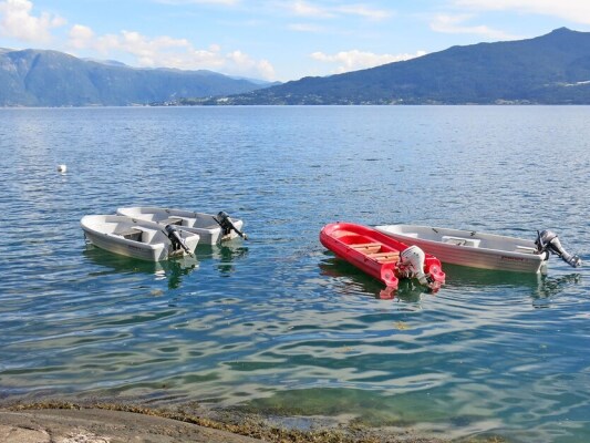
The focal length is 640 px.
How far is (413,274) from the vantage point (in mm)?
23606

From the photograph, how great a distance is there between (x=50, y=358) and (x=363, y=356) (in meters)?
8.13

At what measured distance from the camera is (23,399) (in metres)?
13.8

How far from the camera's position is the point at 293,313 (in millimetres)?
20353

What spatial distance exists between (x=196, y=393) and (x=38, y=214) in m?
26.1

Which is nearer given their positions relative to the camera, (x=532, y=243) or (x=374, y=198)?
(x=532, y=243)

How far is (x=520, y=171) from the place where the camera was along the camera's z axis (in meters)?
58.3

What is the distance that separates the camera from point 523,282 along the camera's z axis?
24.5 meters

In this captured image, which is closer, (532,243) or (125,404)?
(125,404)

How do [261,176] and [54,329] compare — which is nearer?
[54,329]

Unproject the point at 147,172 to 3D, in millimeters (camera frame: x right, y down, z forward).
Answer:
(-13434, -4495, 57722)

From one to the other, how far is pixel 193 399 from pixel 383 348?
5764 mm

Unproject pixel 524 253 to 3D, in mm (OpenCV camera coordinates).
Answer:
(9300, 1281, 26189)

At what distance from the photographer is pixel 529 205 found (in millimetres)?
40338

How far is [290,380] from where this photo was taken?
15.1 meters

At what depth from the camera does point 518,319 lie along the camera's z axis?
2019cm

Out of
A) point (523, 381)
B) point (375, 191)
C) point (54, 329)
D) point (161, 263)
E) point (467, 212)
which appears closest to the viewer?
point (523, 381)

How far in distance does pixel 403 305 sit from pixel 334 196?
22.5 m

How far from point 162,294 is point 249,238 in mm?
9333

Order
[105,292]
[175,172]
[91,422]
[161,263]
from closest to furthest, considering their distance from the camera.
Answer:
[91,422]
[105,292]
[161,263]
[175,172]

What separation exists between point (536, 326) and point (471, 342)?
297 cm

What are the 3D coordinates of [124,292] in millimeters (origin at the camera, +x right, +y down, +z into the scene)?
(-6059, 2538, 22457)

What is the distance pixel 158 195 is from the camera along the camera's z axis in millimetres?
44434
